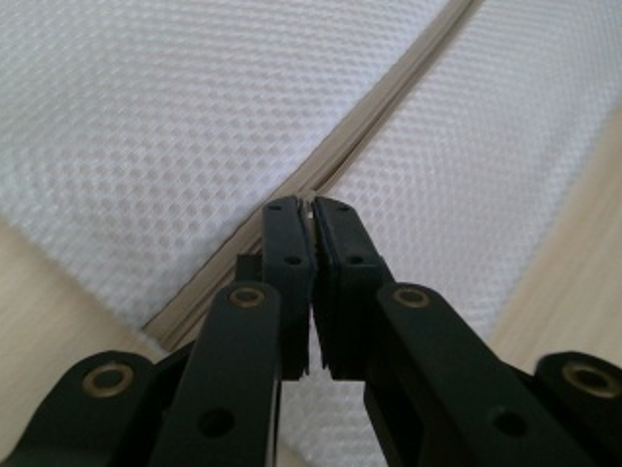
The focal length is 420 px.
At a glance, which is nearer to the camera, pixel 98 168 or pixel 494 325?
pixel 98 168

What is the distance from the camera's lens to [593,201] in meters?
0.185

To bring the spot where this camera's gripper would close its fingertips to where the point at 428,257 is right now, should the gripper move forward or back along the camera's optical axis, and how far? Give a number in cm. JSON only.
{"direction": "forward", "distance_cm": 4.0}

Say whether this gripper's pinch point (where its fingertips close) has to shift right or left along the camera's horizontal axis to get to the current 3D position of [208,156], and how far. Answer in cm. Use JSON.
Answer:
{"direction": "left", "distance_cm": 3.0}

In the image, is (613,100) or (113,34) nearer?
(113,34)

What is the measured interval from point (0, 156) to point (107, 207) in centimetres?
2.9

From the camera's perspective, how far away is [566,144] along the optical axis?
0.186m

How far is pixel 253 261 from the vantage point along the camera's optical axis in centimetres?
9.6

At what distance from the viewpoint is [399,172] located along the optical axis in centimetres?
15.4

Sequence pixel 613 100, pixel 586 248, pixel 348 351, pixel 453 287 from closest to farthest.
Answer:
pixel 348 351 → pixel 453 287 → pixel 586 248 → pixel 613 100

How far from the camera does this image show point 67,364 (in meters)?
0.112

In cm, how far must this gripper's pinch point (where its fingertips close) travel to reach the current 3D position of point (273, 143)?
3.6

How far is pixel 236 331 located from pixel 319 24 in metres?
0.129

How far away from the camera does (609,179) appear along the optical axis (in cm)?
19.0

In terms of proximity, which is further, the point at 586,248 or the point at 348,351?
the point at 586,248

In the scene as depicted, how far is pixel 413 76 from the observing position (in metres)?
0.165

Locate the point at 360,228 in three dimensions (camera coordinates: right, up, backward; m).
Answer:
(0.011, 0.001, -0.094)

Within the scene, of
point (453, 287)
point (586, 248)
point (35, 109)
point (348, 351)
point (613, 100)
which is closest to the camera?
point (348, 351)

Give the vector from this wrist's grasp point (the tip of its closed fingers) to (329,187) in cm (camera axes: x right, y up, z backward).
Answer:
(0.5, 1.7, -2.3)

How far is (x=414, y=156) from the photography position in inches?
6.20

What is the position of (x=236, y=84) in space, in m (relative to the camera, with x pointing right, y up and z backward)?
(-0.024, 0.047, -0.131)

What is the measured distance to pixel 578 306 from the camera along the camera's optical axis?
17.1 centimetres

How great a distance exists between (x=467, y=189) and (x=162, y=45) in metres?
0.118

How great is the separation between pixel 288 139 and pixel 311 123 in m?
0.011

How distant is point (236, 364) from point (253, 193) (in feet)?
0.232

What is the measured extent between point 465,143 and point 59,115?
0.140 metres

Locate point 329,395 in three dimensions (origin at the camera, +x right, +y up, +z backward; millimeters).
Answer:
(5, -44, -115)
